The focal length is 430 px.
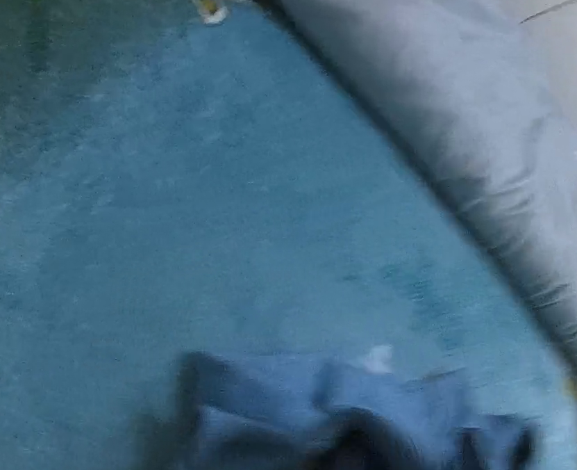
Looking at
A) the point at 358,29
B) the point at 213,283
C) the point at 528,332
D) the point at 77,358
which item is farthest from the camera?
the point at 528,332

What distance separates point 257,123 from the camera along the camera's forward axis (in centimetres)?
21.7

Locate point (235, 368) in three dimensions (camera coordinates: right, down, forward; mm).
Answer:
(-21, 49, 156)

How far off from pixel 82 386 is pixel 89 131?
0.306 feet

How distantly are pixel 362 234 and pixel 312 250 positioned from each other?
0.044m

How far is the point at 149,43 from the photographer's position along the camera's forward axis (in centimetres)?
18.7

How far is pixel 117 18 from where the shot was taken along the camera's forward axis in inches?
7.03

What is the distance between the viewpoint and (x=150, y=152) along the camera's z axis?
0.169 m

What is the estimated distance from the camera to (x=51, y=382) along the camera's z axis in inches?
4.42

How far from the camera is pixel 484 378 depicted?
28.1 cm

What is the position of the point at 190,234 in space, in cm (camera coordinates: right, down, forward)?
(-4.0, -0.1, 16.9)

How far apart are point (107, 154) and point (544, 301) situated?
390 millimetres

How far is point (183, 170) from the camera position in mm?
177

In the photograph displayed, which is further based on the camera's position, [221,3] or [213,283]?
[221,3]

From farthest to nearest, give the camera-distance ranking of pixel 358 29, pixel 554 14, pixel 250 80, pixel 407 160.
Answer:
pixel 554 14 > pixel 407 160 > pixel 358 29 > pixel 250 80

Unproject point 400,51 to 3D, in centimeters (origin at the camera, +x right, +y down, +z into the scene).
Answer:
(6.8, -12.9, 26.7)

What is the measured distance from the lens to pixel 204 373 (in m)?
0.149

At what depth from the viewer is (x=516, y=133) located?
35.4 centimetres

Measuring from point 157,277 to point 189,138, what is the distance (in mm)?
67

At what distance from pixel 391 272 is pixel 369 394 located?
8.3 centimetres

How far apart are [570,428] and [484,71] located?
409 mm

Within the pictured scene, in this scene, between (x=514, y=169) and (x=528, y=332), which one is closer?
(x=514, y=169)

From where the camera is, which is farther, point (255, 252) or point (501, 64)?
point (501, 64)
